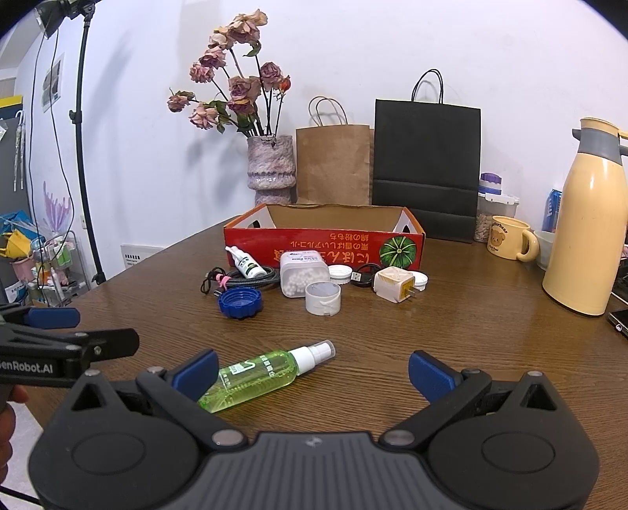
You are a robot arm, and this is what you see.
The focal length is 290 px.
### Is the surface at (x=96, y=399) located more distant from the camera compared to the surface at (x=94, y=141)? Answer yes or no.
No

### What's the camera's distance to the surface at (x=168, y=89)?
808 millimeters

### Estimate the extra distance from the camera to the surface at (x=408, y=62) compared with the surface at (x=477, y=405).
503 millimeters

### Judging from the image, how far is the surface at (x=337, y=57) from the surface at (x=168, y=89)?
646 millimeters

